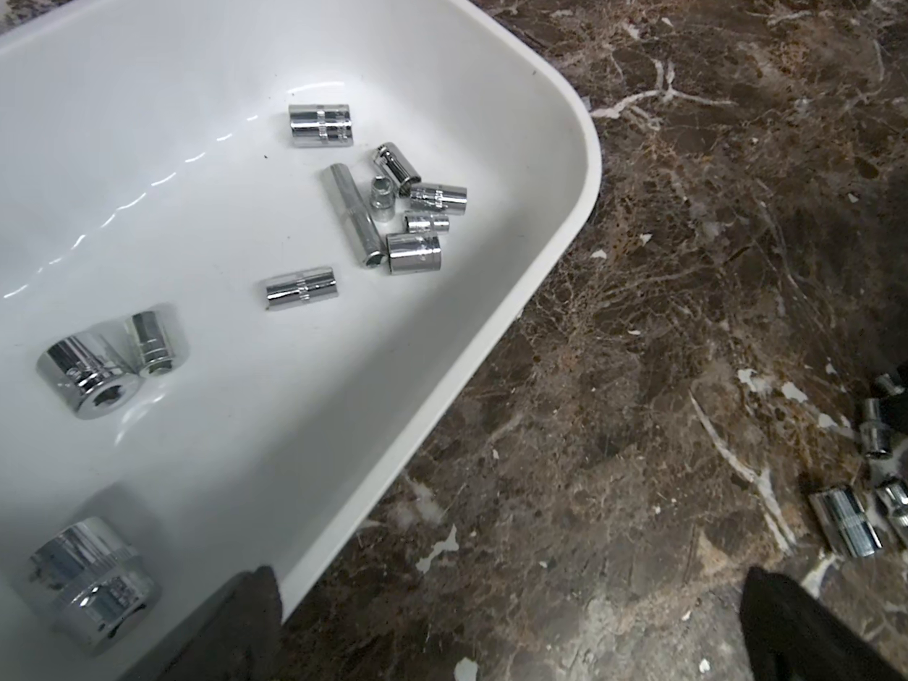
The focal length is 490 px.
Prompt: For a person facing the camera, which one is on their right, the long thin socket at [358, 218] or the short chrome socket at [88, 589]?
Response: the short chrome socket

Prompt: Sliding the short chrome socket at [88, 589] straight sideways in the image until it meets the long thin socket at [358, 218], which direction would it travel: left or right?
Response: right

Prompt: If this photo were flipped upside down, would the short chrome socket at [88, 589] appear above the long thin socket at [358, 218]?
Response: yes

Prompt: Suppose the long thin socket at [358, 218] and the short chrome socket at [88, 589] traded spots. Would the long thin socket at [358, 218] then be nearer the camera than the short chrome socket at [88, 589]?
Response: yes

